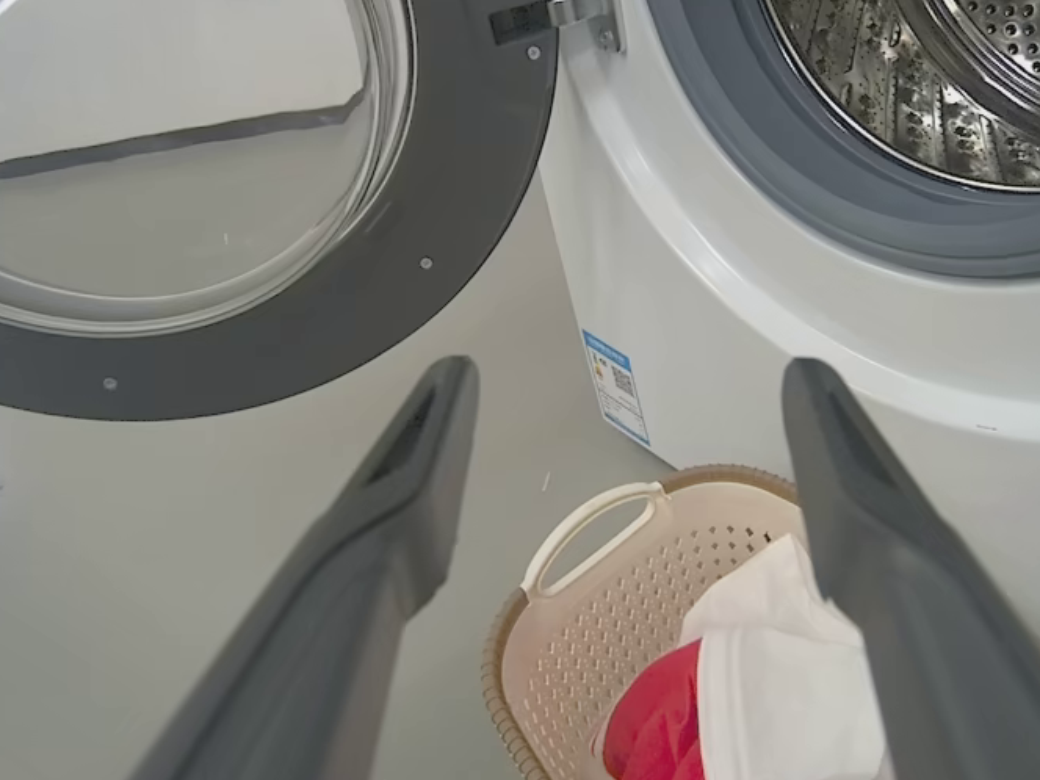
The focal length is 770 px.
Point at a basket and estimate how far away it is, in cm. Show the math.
Location: (588, 627)
Opposite edges: (519, 768), (718, 466)
Span in the image = sqrt((718 - 519)^2 + (768 - 466)^2) = 362 px
Real span ≈ 21.9 cm
Distance from the camera = focal length * real span / span in the image = 770 * 21.9 / 362 = 46.6 cm
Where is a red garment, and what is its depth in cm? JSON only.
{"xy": [650, 752], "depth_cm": 42.1}
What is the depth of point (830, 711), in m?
0.377
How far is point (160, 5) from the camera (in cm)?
37.1
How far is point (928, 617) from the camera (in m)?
0.069
